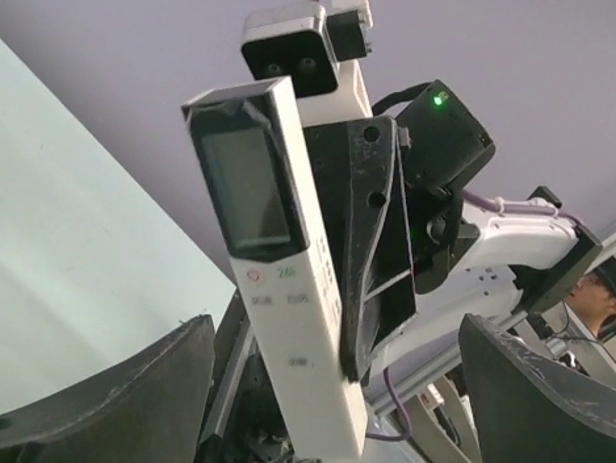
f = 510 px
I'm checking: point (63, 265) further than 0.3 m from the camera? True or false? True
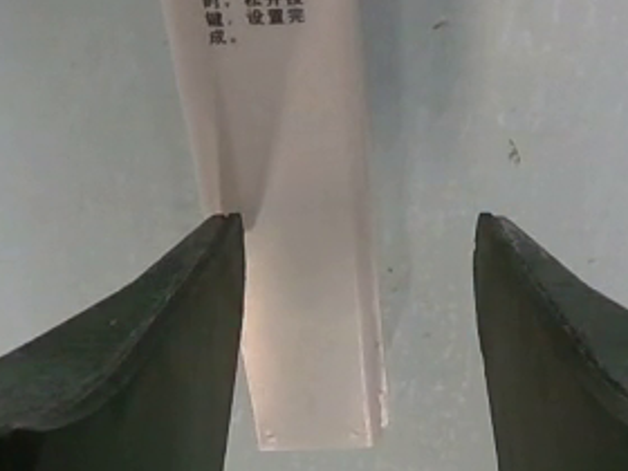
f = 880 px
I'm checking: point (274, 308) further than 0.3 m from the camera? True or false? False
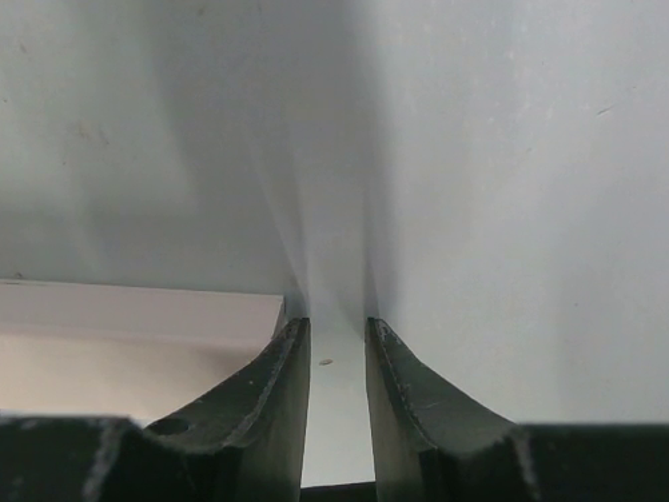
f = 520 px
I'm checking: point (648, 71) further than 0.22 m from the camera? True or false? False
